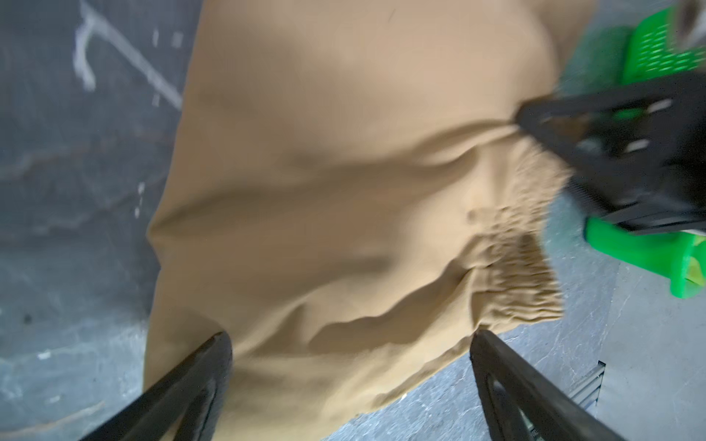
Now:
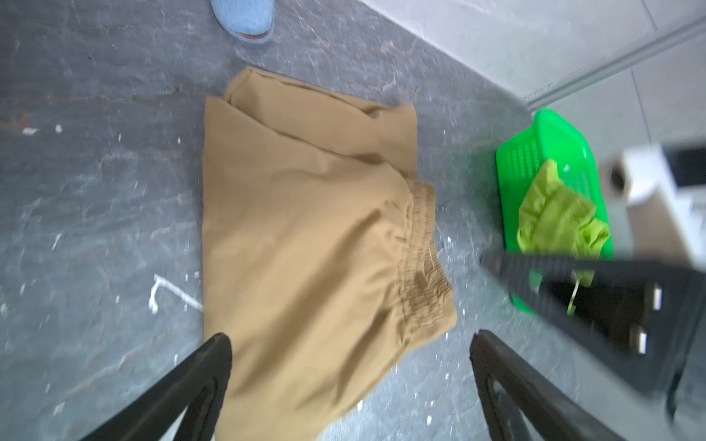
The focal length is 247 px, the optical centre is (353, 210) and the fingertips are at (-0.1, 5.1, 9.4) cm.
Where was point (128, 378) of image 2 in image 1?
[44, 203]
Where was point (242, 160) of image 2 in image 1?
out of view
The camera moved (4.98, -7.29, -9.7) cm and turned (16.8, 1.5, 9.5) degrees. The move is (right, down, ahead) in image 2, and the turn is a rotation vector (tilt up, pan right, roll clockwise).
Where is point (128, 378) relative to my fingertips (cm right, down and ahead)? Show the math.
Same point in image 1: (44, 203)
Lens distortion: small
With the camera's turn undone = (44, 203) rotated by (-16.8, -1.5, -9.5) degrees = (14, 336)
Parallax in x = 14 - 128 = -114 px
Pixels from centre = 14 - 353 = -339 px
Depth = (focal length * move right - pixels from centre * move ahead) / parallax = (247 * 4.98 - (-339) * (-9.7)) / (-114) = (1230.06 - 3288.3) / (-114) = -2058.24 / (-114) = 18.1 cm
Right of the camera: about -16.4 cm
Down from the camera: about 11.6 cm
From the fingertips = (right, down, depth) - fingertips = (-16.4, 11.6, 18.1) - (-0.1, 5.1, 9.4) = (-16.3, 6.5, 8.7) cm
Between the fingers? no
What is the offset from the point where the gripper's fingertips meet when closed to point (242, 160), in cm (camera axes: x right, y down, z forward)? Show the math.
Same point in image 1: out of view, so can't triangulate
Estimated depth: about 20.9 cm
Right of the camera: about -9.4 cm
Down from the camera: about -3.9 cm
From the fingertips = (right, down, depth) - fingertips = (-9.4, -3.9, 20.9) - (-0.1, 5.1, 9.4) = (-9.3, -9.0, 11.5) cm
Between the fingers? no
